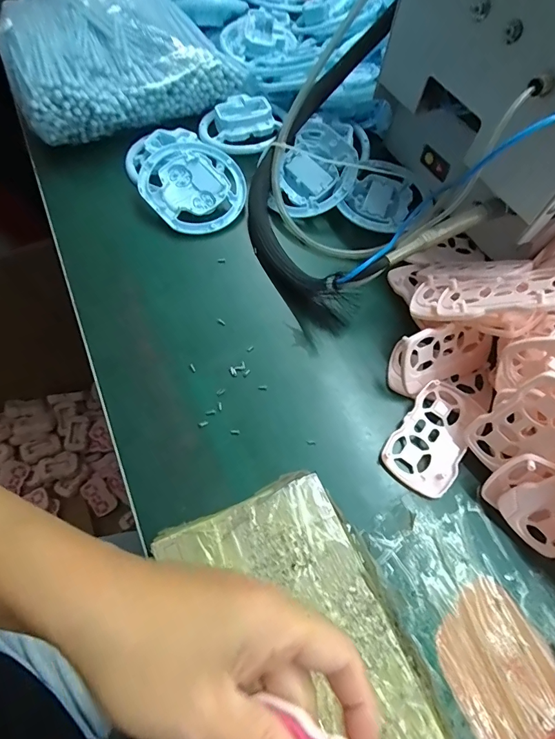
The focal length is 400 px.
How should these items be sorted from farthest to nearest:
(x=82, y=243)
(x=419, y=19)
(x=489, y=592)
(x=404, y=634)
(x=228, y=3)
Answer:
(x=228, y=3), (x=82, y=243), (x=419, y=19), (x=489, y=592), (x=404, y=634)

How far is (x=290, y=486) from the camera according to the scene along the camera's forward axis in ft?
0.91

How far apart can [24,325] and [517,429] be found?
96.9cm

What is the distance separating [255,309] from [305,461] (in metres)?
0.14

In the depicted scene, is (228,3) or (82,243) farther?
(228,3)

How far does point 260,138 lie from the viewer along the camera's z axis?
448mm

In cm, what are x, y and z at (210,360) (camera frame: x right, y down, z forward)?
(-5.6, -0.7, 33.8)

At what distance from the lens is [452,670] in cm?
25.7

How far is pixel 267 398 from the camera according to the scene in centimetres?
33.3

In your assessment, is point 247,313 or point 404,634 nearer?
point 404,634

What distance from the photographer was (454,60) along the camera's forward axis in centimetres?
32.2

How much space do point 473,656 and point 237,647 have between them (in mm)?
201

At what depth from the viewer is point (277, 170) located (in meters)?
0.43

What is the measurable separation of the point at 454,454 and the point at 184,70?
483 mm

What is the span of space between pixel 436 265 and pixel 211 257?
22.1 cm

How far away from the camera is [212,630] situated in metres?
0.15

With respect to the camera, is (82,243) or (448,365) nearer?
(448,365)

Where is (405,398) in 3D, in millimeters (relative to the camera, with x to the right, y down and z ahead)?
(109, 25, 346)

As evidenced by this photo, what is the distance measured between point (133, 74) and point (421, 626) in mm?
597

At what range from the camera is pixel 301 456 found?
31.3 centimetres

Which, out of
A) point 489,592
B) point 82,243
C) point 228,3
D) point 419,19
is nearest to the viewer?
point 489,592

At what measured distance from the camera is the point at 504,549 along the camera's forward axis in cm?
29.3

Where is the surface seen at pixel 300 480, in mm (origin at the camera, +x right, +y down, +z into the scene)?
(16, 76, 279)
